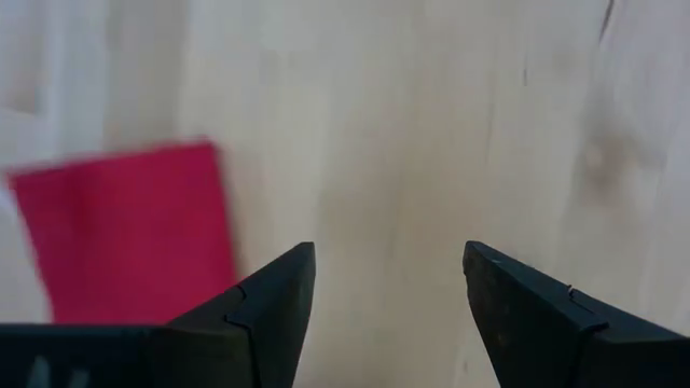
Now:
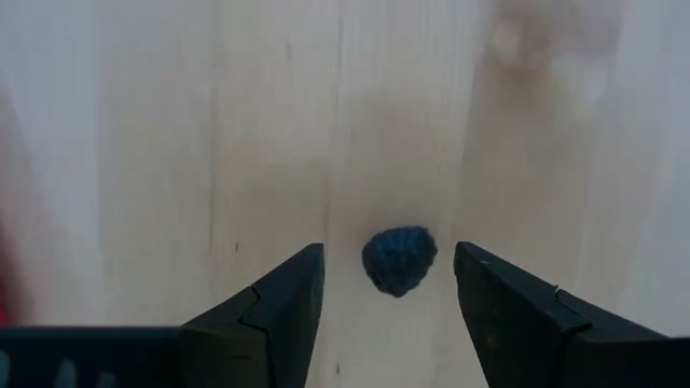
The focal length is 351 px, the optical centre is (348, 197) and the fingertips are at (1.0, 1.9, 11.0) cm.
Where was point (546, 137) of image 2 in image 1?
[617, 220]
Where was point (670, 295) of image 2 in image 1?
out of view
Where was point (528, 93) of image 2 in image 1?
[607, 191]
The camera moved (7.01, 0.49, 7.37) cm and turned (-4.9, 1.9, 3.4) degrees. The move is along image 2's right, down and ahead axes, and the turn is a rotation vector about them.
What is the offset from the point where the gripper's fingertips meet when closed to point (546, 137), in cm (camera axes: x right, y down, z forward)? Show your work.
Same point in image 1: (617, 220)
Lens distortion: too large to triangulate
Depth ≈ 10.5 cm
Right of the camera = (x − centre x) × depth / focal length = (546 − 348) × 10.5 / 351 = 5.9 cm
Down from the camera = (y − centre y) × depth / focal length = (137 − 197) × 10.5 / 351 = -1.8 cm
Offset = (right, down, depth) − fingertips = (5.9, -1.8, 10.5) − (1.0, 1.9, 11.0) = (4.9, -3.7, -0.5) cm
If I closed now, would that point be between the fingertips? no
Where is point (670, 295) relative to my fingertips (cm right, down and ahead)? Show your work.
Same point in image 1: out of view, so can't triangulate
Depth ≈ 11.1 cm
Right of the camera ≈ 10.3 cm
Down from the camera ≈ 3.2 cm
Offset = (right, down, depth) − fingertips = (10.3, 3.2, 11.1) − (1.0, 1.9, 11.0) = (9.3, 1.3, 0.1) cm
If I closed now, would that point be between the fingertips? no
